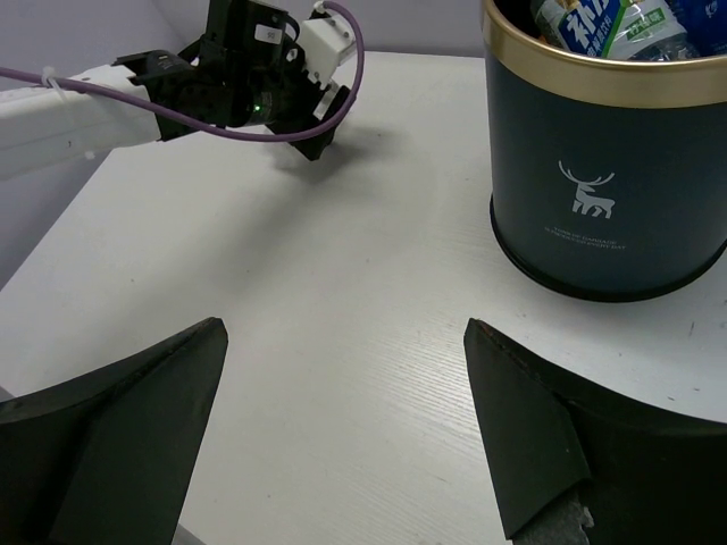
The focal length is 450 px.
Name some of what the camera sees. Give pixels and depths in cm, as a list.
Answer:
- bin (602, 148): 27.4 cm

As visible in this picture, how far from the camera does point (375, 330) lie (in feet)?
1.604

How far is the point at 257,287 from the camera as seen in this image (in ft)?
1.852

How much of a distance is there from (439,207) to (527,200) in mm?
180

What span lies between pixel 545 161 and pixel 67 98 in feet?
1.214

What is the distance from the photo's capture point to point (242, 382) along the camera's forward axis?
1.665 feet

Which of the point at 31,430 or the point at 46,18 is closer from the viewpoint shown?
the point at 31,430

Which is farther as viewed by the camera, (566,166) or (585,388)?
(566,166)

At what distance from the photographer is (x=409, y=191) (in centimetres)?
56.4

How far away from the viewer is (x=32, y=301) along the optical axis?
0.683 m

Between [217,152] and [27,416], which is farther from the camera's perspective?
[217,152]

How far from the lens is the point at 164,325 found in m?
0.580

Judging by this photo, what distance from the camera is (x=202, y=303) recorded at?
578 millimetres

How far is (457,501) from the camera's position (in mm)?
390

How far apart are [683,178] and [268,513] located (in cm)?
44.5

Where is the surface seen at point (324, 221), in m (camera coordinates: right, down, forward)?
(-0.052, -0.075, 0.582)

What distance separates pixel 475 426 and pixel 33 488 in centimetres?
39.6

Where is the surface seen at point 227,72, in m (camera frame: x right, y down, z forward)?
(-0.133, -0.203, 0.432)
